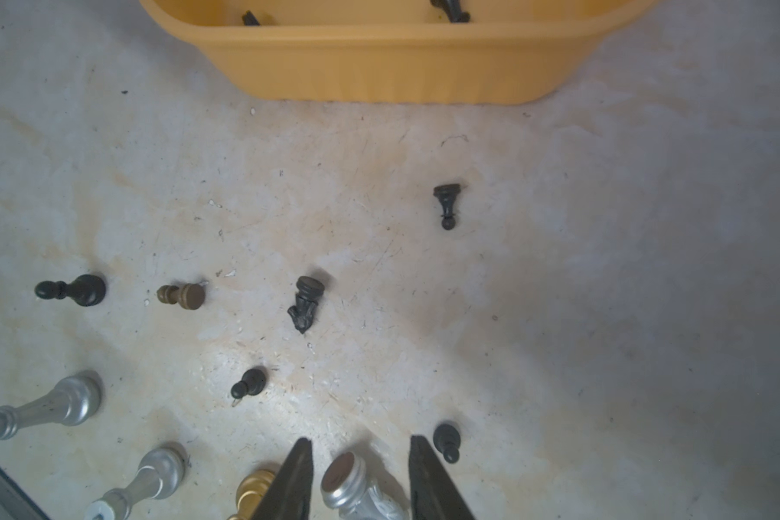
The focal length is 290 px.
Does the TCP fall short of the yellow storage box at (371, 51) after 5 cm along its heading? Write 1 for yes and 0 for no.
1
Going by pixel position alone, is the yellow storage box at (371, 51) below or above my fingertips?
above
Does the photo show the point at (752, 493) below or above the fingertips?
below
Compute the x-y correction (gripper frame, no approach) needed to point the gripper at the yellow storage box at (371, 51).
right by 0.3 cm, then up by 11.1 cm
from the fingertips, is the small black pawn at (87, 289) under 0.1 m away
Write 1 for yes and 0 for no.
0
